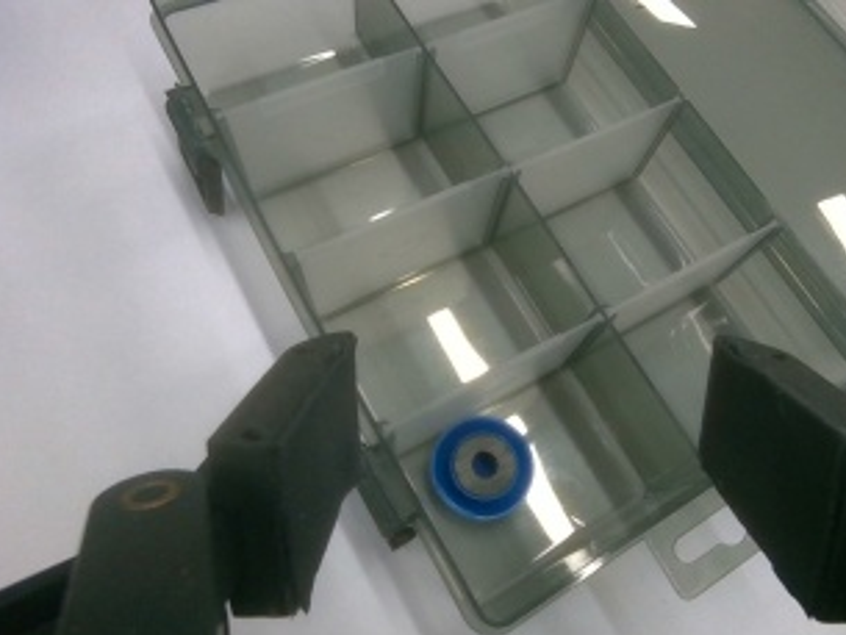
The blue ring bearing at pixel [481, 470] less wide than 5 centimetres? yes
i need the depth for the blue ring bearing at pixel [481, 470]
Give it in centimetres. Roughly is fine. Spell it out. seventeen centimetres
